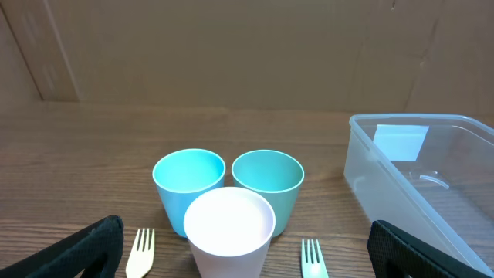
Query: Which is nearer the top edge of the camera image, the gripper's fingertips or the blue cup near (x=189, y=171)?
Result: The blue cup near (x=189, y=171)
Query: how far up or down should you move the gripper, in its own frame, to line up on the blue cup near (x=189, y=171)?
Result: Down by 0.095 m
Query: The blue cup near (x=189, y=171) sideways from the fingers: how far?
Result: Left by 0.070 m
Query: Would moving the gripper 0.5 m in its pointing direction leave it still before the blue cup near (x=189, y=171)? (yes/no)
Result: No
